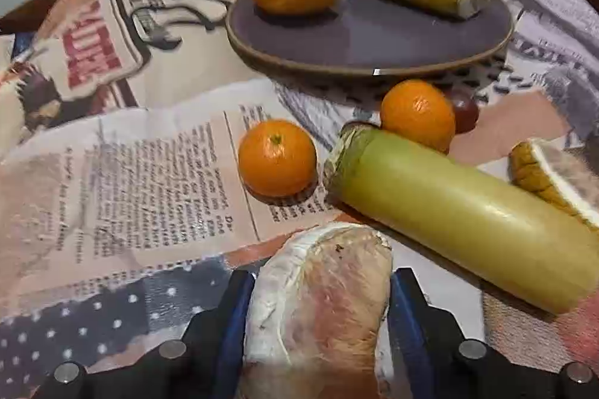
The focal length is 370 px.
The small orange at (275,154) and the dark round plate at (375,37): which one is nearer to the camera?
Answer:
The small orange.
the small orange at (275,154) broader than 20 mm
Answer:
Yes.
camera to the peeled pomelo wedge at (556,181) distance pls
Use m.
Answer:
0.132 m.
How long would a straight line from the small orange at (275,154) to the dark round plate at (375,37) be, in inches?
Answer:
4.8 in.
